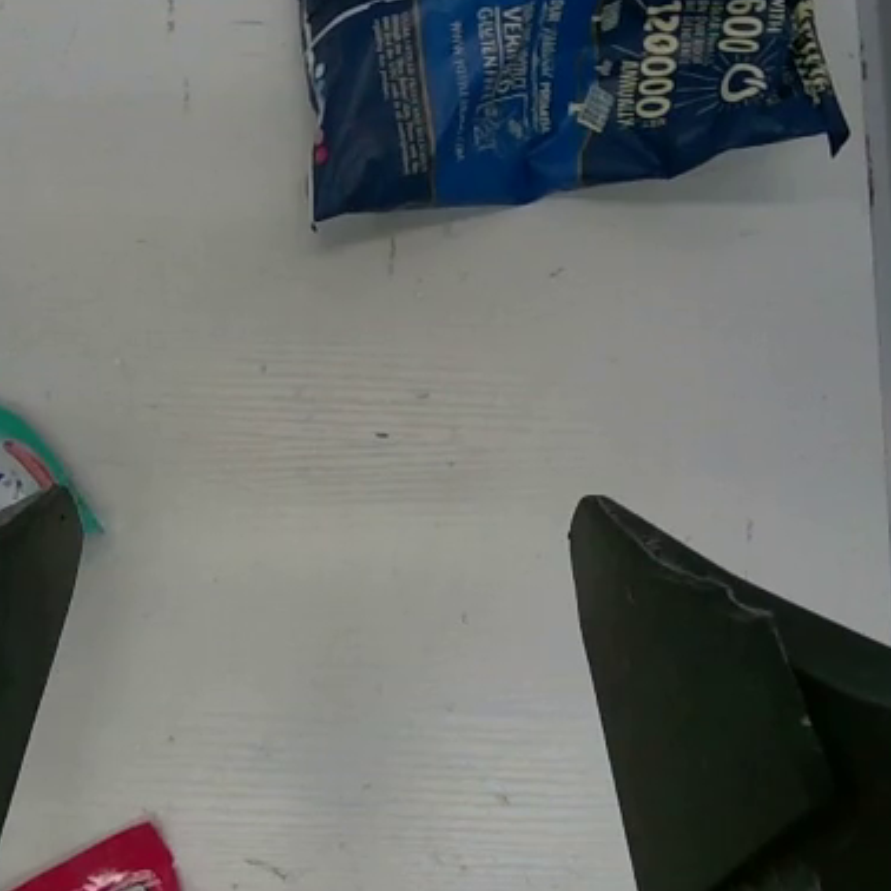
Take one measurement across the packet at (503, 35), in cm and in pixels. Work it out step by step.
Real size ~ 17.6 cm
Endpoints: (308, 56), (812, 4)
Size in the image = sqrt((812 - 308)**2 + (56 - 4)**2) = 507 px
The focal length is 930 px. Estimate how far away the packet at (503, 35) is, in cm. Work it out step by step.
Depth = focal length * real size / size in the image = 930 * 17.6 / 507 = 32.3 cm
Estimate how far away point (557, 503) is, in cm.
34.7
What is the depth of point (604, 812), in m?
0.334
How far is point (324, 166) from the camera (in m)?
0.321
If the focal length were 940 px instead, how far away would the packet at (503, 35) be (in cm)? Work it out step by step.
Depth = focal length * real size / size in the image = 940 * 17.6 / 507 = 32.6 cm
